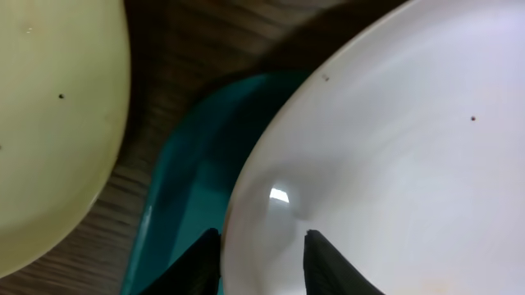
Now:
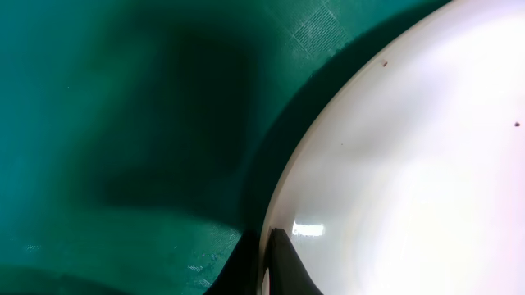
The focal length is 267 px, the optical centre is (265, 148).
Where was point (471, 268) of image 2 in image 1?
out of view
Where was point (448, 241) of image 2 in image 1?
out of view
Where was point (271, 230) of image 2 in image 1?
on the gripper
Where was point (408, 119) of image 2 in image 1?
out of view
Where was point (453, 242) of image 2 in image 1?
out of view
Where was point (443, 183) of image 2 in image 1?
out of view
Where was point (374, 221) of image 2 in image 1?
out of view
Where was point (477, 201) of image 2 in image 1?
out of view
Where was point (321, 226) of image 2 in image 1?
out of view
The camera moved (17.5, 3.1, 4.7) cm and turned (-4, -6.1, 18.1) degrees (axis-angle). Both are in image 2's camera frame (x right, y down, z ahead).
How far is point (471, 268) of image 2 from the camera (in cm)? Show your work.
Same point in image 1: out of view, so can't triangulate
Depth by eye ≈ 11.8 cm
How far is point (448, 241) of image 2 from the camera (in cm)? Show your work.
Same point in image 1: out of view, so can't triangulate
Depth by eye ≈ 11.3 cm
